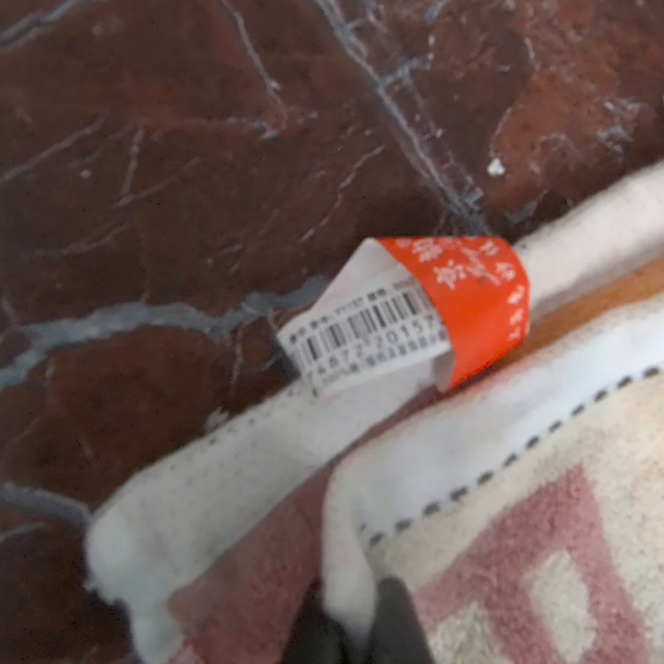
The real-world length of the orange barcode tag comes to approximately 3.6 cm.
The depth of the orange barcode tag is 9.0 cm.
